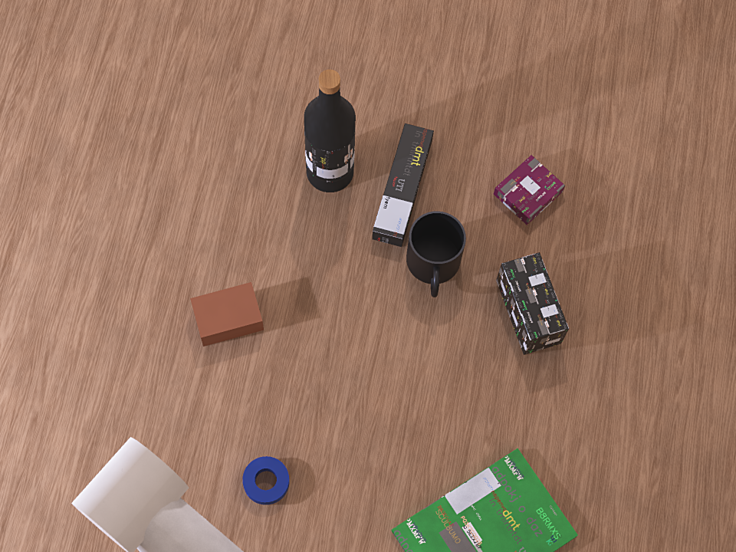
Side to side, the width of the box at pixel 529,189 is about 0.1 m.
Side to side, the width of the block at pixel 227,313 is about 0.1 m.
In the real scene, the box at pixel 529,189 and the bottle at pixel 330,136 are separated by 0.4 m, point to point.
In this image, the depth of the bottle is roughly 2.0 m.
